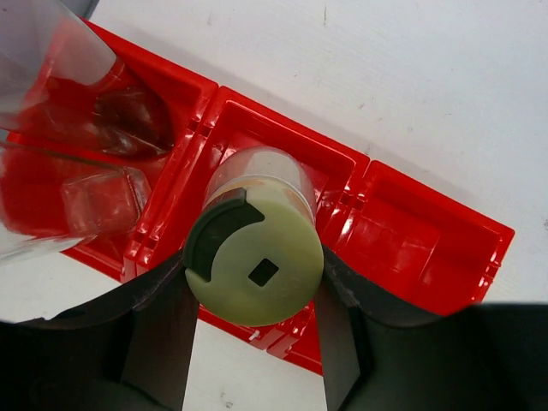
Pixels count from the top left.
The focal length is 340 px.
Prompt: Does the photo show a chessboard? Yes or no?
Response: No

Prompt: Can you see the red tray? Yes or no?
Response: Yes

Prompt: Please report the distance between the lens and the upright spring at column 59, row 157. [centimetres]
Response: Upright spring not visible

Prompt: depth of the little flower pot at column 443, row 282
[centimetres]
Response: No little flower pot in this image

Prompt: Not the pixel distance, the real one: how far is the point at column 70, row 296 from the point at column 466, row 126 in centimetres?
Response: 40.9

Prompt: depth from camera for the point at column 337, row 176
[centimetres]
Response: 26.2

